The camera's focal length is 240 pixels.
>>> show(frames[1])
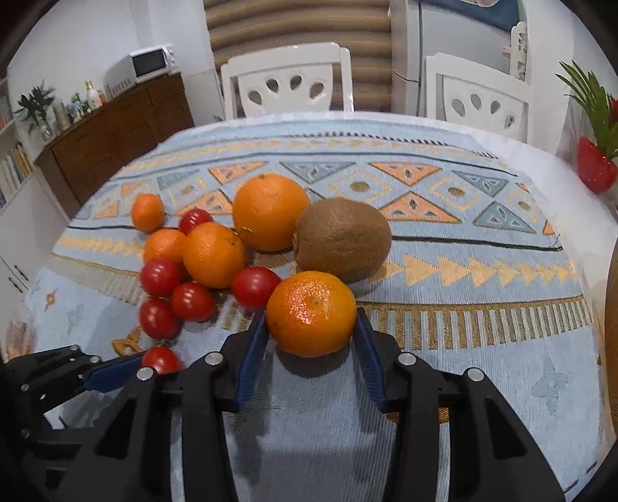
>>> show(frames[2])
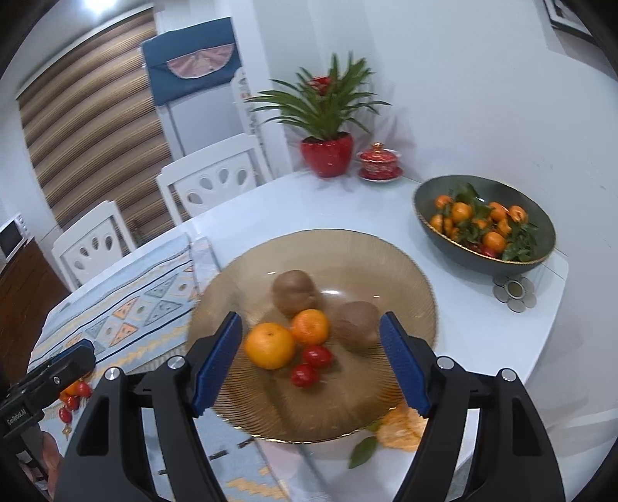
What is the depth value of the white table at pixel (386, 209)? 0.484 metres.
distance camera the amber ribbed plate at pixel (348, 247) 0.321 metres.
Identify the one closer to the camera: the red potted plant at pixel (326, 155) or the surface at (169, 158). The red potted plant at pixel (326, 155).
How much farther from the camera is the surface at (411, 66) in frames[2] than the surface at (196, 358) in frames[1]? 0.250 metres.
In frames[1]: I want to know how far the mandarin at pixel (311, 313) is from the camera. 0.101 metres.
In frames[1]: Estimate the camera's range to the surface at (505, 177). 0.218 metres.
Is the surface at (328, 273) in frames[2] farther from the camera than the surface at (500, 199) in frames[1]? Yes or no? Yes.
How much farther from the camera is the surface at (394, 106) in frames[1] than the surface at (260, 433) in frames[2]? 1.016 metres.
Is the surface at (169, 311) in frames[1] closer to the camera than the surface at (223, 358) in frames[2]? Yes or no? No.
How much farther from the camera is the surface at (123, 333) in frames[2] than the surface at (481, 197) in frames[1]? 0.124 metres.
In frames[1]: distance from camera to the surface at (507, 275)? 0.138 metres.
